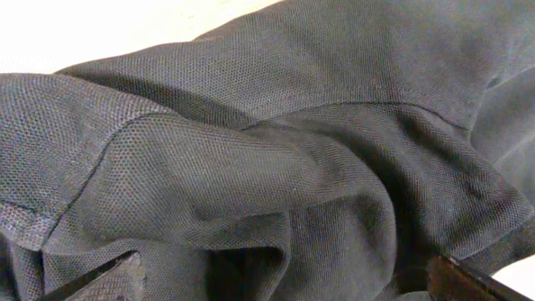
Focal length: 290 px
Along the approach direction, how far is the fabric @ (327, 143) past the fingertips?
4 cm
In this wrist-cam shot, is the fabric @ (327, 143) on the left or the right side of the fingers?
Right
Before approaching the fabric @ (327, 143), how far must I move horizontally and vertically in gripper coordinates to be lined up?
Right by 2 cm / up by 3 cm
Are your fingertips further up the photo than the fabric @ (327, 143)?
No
